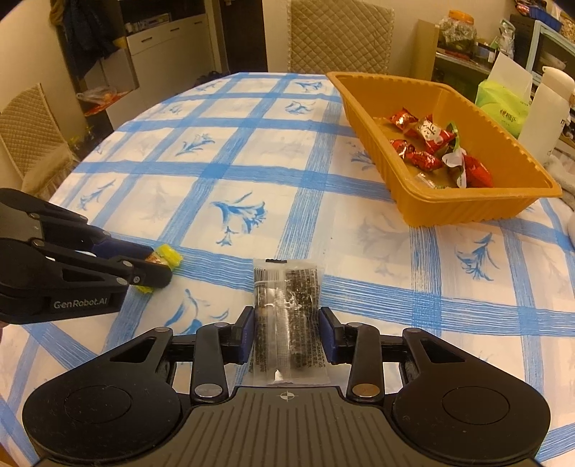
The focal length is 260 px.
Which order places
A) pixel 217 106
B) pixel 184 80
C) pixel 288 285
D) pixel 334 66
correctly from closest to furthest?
pixel 288 285, pixel 217 106, pixel 334 66, pixel 184 80

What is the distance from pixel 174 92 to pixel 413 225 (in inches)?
108.19

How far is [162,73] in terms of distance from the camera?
1900mm

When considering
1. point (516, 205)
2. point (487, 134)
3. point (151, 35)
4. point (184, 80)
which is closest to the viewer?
point (516, 205)

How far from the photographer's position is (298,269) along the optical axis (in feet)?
0.520

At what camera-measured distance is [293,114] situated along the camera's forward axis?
1.223 feet

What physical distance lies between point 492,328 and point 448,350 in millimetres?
152

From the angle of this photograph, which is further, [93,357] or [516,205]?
[516,205]

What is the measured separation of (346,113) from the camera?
0.331 metres

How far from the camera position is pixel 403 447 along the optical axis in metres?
0.037

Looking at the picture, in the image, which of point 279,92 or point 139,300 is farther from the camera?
point 279,92

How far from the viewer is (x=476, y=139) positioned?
28.6cm

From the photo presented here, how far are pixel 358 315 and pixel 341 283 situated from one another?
2.9 cm

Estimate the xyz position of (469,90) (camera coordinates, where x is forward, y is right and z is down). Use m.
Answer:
(0.924, 0.896, -0.778)

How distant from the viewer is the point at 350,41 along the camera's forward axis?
2.767ft

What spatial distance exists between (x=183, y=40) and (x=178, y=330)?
2930mm

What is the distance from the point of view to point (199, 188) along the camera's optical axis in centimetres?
27.7

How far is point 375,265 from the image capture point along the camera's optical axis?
208 mm

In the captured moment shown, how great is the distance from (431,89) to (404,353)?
1.403ft

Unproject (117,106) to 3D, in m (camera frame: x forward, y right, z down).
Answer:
(1.599, -1.350, -1.127)

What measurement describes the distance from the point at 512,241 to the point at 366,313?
0.194 meters

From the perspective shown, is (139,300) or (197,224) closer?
(139,300)

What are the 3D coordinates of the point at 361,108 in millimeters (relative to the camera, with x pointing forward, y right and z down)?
(242, 76, -144)
